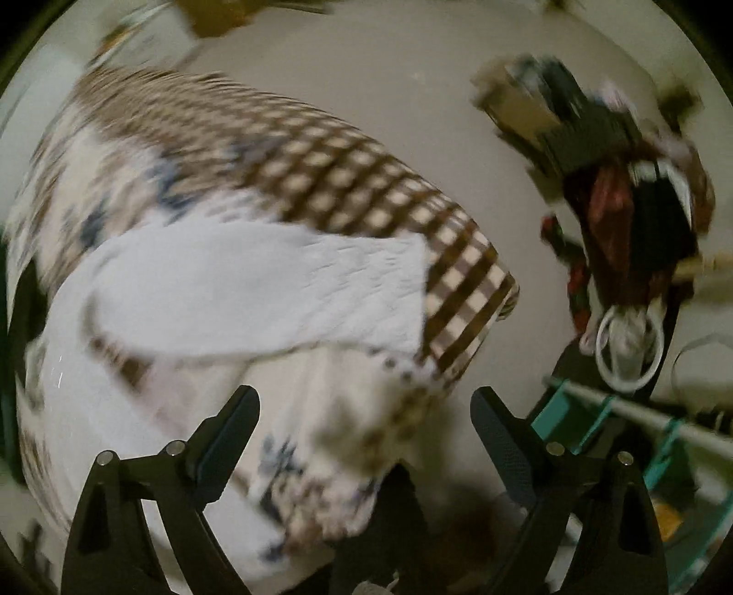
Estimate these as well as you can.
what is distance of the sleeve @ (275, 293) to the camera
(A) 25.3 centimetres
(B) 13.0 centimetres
(A)
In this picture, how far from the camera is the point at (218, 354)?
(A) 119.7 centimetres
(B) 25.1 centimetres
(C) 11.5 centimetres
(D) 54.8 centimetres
(B)
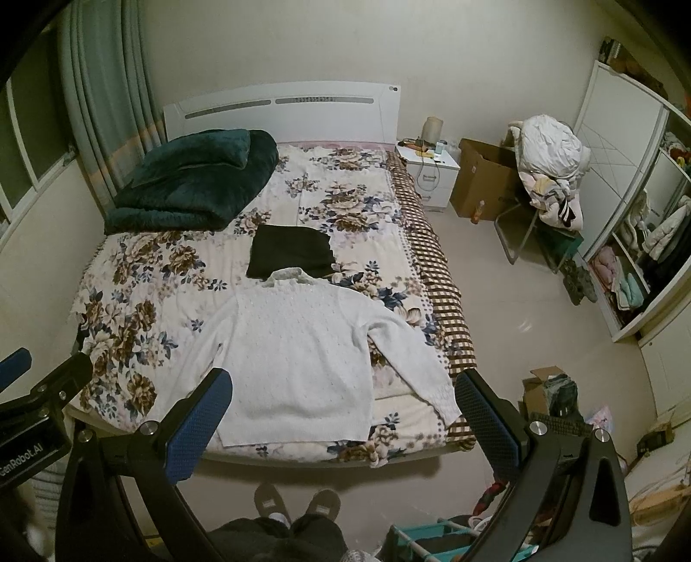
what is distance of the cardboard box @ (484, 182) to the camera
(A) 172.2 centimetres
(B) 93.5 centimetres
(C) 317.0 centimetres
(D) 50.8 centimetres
(A)
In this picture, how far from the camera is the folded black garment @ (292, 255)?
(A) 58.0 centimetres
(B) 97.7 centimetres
(B)
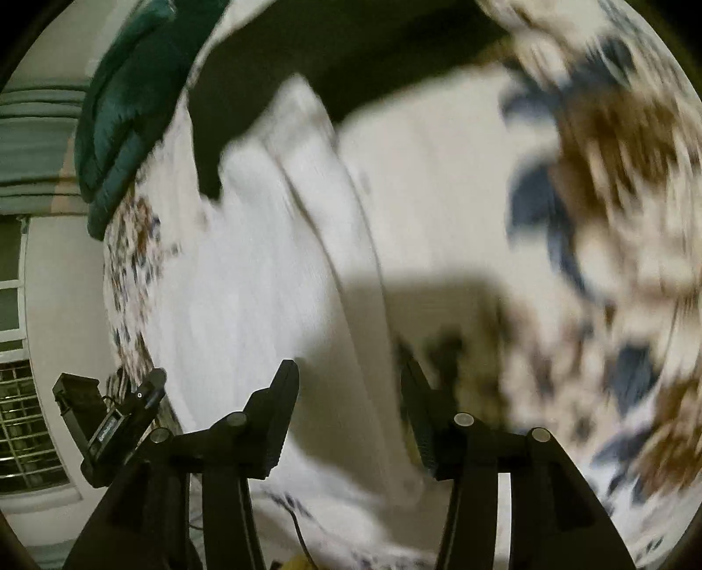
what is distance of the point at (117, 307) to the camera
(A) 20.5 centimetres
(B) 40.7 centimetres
(B)
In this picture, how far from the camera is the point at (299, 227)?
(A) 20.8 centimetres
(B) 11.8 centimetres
(B)
